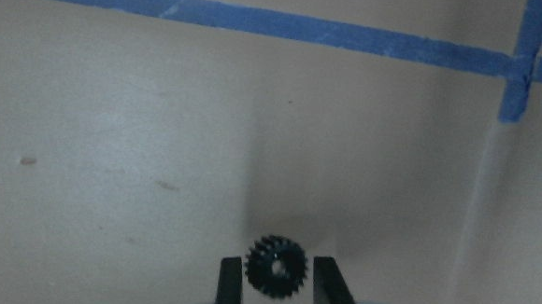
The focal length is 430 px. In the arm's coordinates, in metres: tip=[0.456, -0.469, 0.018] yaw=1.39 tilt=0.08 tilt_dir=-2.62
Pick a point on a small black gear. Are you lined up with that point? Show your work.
Small black gear: at (276, 264)
Going straight down, the gripper lands at: (277, 272)
Gap right in the image ~ -0.001 m
Gap up in the image ~ 0.003 m
Image right, in the arm's axes = (cos(yaw), sin(yaw)) = (cos(1.39), sin(1.39)) = (0.180, 0.984)
Image up, in the arm's axes = (-sin(yaw), cos(yaw)) = (-0.984, 0.180)
Move = gap right * image right + gap up * image up = -0.001 * (0.180, 0.984) + 0.003 * (-0.984, 0.180) = (-0.003, 0.000) m
Goal = tip + move = (0.456, -0.469) + (-0.003, 0.000) = (0.453, -0.469) m
Distance to move = sqrt((-0.003)**2 + 0.000**2) = 0.003 m
Lined up (within 0.02 m)? 0.003 < 0.02, so yes
